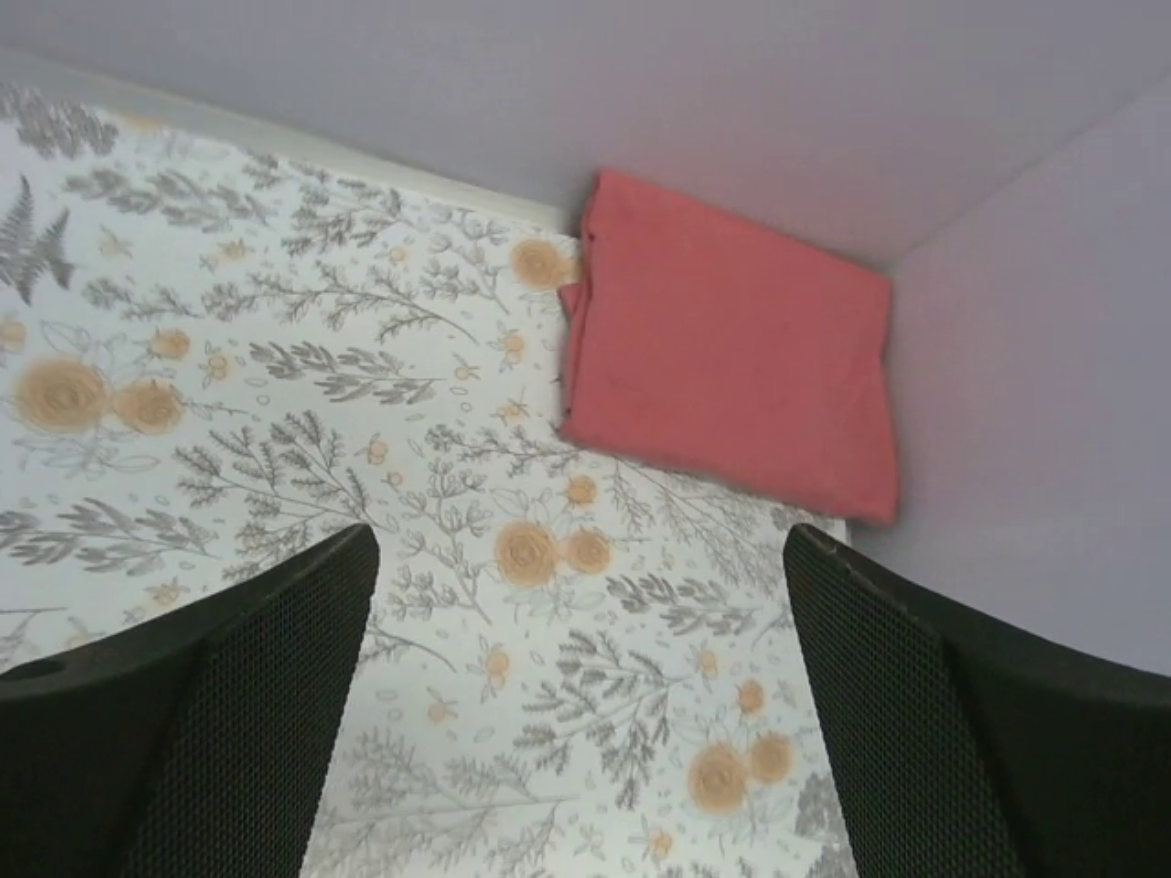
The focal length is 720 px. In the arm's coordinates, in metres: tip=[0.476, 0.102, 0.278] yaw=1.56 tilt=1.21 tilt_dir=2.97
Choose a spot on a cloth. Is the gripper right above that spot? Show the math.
Cloth: at (725, 352)
Spot straight below the gripper: (385, 621)
Gap right in the image ≈ 0.214 m
Gap up in the image ≈ 0.190 m
Image right, in the arm's axes = (cos(yaw), sin(yaw)) = (cos(1.56), sin(1.56)) = (0.011, 1.000)
Image up, in the arm's axes = (-sin(yaw), cos(yaw)) = (-1.000, 0.011)
Move = gap right × image right + gap up × image up = 0.214 × (0.011, 1.000) + 0.190 × (-1.000, 0.011) = (-0.188, 0.216) m
Goal = tip + move = (0.476, 0.102) + (-0.188, 0.216) = (0.288, 0.318) m
Distance to move = √((-0.188)² + 0.216²) = 0.286 m
Lined up (within 0.02 m)? 0.286 ≥ 0.02, so no
